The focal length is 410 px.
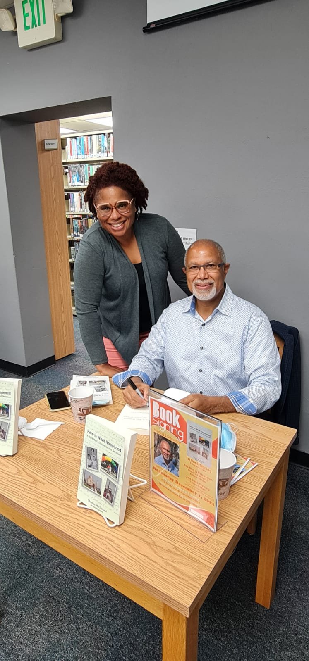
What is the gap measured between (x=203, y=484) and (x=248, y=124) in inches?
75.1

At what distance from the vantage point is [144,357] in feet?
5.82

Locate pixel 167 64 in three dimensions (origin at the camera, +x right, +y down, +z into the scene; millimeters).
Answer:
(72, -1507, 2326)

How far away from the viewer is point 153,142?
2502 millimetres

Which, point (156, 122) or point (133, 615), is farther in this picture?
point (156, 122)

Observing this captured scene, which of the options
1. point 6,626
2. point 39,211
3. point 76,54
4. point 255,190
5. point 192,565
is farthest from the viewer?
point 39,211

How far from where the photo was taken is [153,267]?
6.39 ft

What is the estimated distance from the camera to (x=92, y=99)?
8.81 feet

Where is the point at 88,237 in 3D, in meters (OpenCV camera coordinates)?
(-0.29, -0.42, 1.84)

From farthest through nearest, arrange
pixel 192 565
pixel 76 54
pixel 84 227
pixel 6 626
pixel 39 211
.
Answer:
pixel 84 227, pixel 39 211, pixel 76 54, pixel 6 626, pixel 192 565

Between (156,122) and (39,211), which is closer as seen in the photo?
(156,122)

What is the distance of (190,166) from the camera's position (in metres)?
2.40

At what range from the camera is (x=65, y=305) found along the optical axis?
4.21 meters

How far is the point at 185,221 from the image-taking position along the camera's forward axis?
252cm

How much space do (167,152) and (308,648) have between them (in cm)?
245

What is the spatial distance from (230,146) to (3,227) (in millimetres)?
2156

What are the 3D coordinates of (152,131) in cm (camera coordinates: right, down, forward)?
(-1, -120, 249)

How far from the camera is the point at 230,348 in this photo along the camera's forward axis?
1.61m

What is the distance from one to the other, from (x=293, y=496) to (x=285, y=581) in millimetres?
574

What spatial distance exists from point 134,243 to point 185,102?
100 cm

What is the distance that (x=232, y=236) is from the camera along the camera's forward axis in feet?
7.71

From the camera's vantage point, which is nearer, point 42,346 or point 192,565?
point 192,565

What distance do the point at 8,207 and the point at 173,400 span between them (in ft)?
9.98
